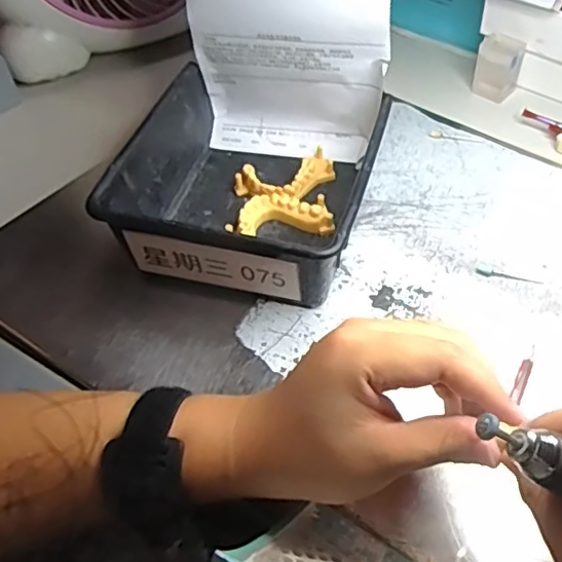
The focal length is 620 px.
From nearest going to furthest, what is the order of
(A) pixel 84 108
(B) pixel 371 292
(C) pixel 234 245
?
(C) pixel 234 245
(B) pixel 371 292
(A) pixel 84 108

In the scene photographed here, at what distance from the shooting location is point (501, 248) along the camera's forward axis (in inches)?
17.35

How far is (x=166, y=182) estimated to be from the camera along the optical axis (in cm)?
47.7

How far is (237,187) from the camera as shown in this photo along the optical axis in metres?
0.485

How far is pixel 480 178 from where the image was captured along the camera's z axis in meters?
0.493

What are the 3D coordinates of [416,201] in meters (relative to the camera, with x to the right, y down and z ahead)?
(0.110, -0.063, 0.481)

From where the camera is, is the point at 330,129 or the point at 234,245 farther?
the point at 330,129

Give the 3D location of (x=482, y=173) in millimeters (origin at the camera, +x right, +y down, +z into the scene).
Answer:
(171, -91, 498)

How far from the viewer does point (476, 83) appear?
0.571m

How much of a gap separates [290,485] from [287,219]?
0.229m

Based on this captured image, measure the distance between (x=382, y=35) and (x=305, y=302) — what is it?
198mm

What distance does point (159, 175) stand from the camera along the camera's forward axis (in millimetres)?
467

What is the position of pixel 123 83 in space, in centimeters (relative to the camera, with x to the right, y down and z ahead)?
(-14.4, -18.9, 62.5)

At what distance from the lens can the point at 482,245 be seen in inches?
17.50

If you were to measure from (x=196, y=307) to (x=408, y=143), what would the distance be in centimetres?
24.1

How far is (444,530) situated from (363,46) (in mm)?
330

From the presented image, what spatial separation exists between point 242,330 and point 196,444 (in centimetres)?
12.6

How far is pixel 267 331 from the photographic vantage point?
410mm

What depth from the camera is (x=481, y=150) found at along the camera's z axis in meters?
0.521

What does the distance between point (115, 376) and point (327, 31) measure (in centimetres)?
27.7

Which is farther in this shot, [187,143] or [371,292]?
[187,143]

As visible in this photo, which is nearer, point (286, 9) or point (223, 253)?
point (223, 253)

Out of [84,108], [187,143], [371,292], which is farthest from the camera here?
[84,108]
